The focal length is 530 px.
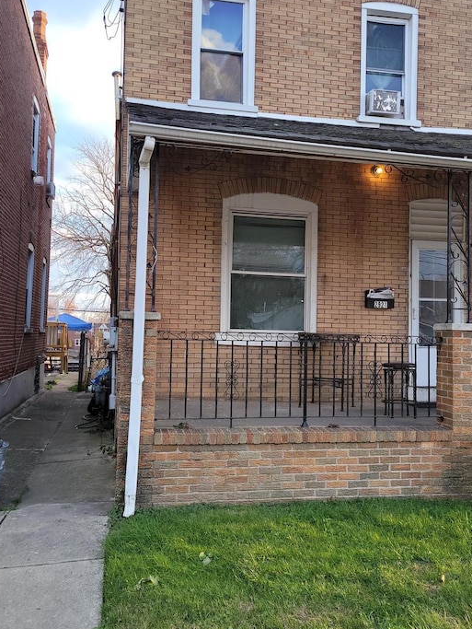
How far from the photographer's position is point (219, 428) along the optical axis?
4.92 m

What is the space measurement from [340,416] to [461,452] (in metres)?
1.26

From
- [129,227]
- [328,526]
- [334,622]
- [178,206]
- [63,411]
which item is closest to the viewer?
[334,622]

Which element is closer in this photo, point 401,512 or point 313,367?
point 401,512

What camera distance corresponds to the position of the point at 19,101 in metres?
10.0

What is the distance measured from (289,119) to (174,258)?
2384 millimetres

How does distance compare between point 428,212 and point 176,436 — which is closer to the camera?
point 176,436

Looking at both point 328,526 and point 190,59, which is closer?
point 328,526

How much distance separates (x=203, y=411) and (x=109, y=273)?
17.6m

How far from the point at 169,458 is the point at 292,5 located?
20.0 feet

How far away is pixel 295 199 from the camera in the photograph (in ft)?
23.2

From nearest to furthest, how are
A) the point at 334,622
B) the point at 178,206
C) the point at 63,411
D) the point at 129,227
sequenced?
the point at 334,622
the point at 129,227
the point at 178,206
the point at 63,411

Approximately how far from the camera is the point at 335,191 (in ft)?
23.5

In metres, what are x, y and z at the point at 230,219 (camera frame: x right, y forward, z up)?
(-0.07, 6.94, 1.24)

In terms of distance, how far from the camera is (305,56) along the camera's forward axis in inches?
282

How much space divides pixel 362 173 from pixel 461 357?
3.11 metres

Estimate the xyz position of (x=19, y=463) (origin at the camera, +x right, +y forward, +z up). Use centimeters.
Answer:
(-263, 653, -181)

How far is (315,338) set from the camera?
669cm

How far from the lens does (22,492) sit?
5456 mm

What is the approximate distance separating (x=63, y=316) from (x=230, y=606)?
25.2 meters

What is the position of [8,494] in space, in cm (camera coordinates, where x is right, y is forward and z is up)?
(-228, 540, -180)

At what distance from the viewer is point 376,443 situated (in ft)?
16.6

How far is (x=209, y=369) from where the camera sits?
6733mm
